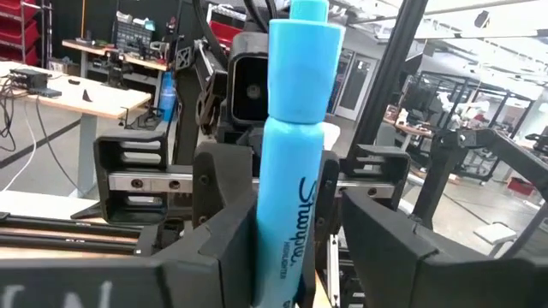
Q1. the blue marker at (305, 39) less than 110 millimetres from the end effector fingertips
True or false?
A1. true

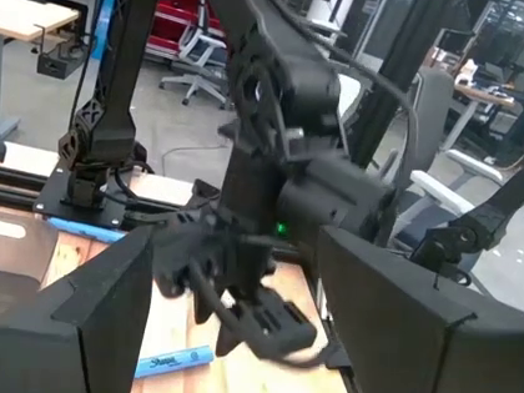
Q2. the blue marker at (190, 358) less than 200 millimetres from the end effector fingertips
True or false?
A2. false

